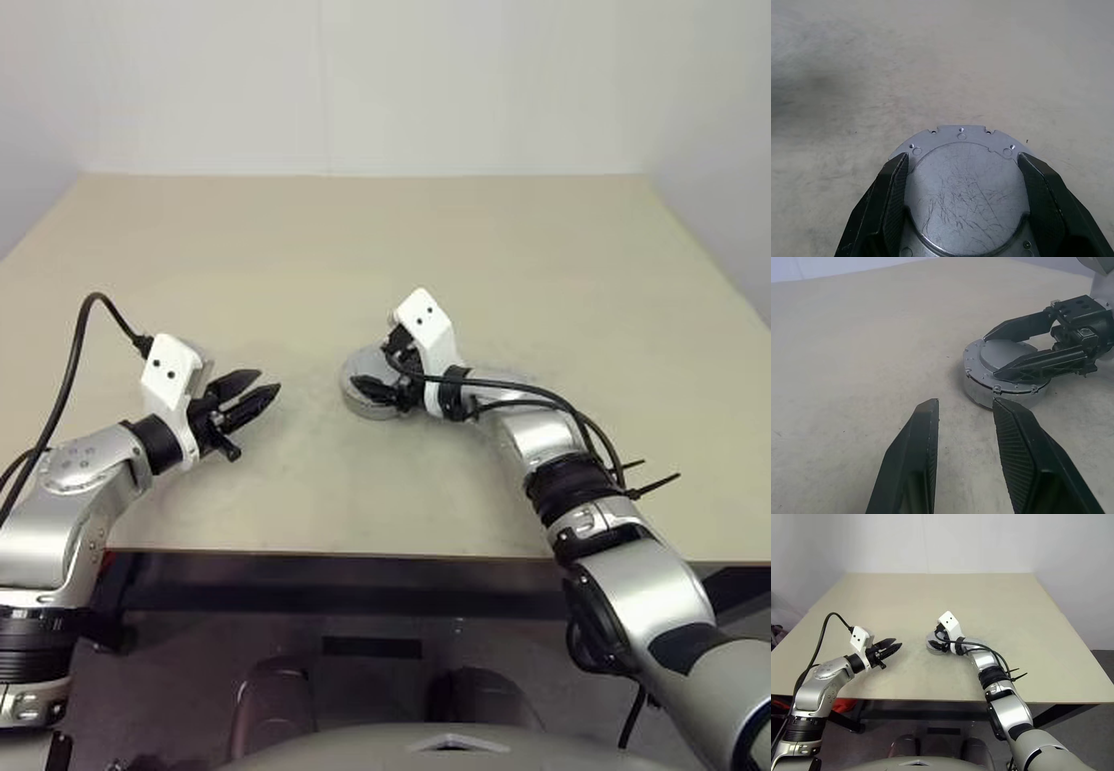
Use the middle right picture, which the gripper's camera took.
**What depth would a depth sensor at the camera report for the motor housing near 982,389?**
19.2 centimetres.

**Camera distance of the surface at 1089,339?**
16.7 centimetres.

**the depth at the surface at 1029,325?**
21.8 centimetres.

